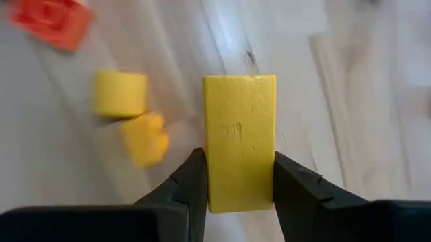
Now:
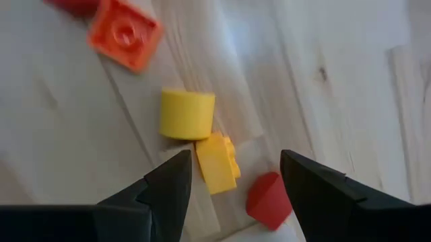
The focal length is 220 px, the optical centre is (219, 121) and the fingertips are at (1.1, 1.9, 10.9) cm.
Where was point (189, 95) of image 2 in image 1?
[119, 73]
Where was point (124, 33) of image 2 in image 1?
[46, 10]
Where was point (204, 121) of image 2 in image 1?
[135, 99]
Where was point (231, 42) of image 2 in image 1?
[160, 27]
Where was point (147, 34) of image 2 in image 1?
[69, 11]
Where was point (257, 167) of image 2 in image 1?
[188, 143]
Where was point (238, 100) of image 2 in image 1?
[169, 82]
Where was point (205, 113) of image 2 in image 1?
[135, 91]
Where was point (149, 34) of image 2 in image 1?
[72, 11]
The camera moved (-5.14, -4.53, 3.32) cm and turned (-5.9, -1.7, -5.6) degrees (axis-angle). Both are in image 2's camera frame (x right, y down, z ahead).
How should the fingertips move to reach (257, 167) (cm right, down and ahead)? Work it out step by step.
In image 1: (188, 143)
Lens distortion: small
Corrected for the turn = (188, 143) rotated by (5.9, 1.7, 5.6) degrees = (194, 117)
Shift in x = 194 - 257 = -63 px
Pixels from centre = 194 - 219 = -25 px
Depth = (focal length · move right - pixels from centre · move ahead) / shift = (220 · (-5.14) - (-25) · 3.32) / (-63) = (-1130.8 - (-83)) / (-63) = -1047.8 / (-63) = 16.6 cm
Right of the camera = (x - centre x) · depth / focal length = (257 - 219) · 16.6 / 220 = 2.9 cm
Down from the camera = (y - centre y) · depth / focal length = (167 - 121) · 16.6 / 220 = 3.5 cm
Offset = (right, down, depth) - fingertips = (2.9, 3.5, 16.6) - (1.1, 1.9, 10.9) = (1.8, 1.6, 5.7) cm
Would closing now pinch that exact spot? no
